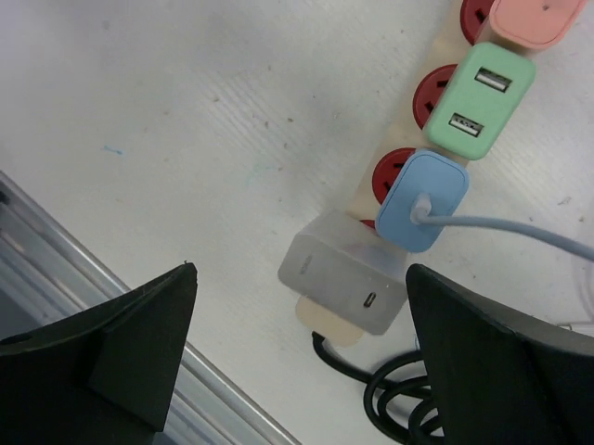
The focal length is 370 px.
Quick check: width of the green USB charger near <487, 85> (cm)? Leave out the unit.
2.6
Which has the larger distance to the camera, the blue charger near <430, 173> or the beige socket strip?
beige socket strip
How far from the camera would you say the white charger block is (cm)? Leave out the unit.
15.6
